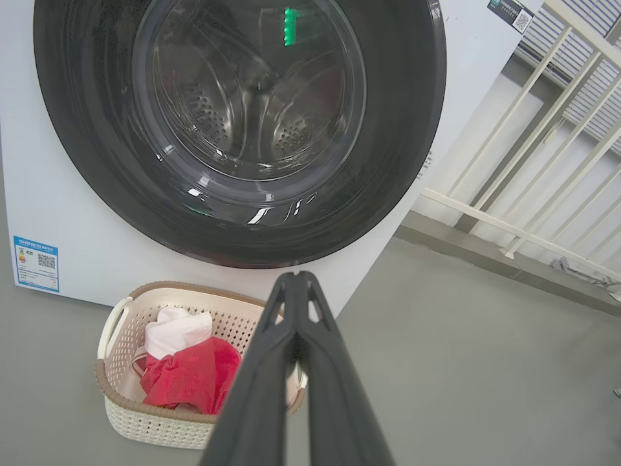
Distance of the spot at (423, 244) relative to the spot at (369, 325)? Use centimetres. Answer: My estimate is 84.7 cm.
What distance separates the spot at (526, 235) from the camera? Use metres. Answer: Around 1.749 m.
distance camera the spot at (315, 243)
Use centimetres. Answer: Somewhere near 52.4 cm.
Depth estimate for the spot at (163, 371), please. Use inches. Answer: Depth: 17.2 in.
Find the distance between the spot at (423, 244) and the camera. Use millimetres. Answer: Close to 1649 mm.
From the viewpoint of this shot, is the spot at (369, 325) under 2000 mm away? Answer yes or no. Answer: Yes
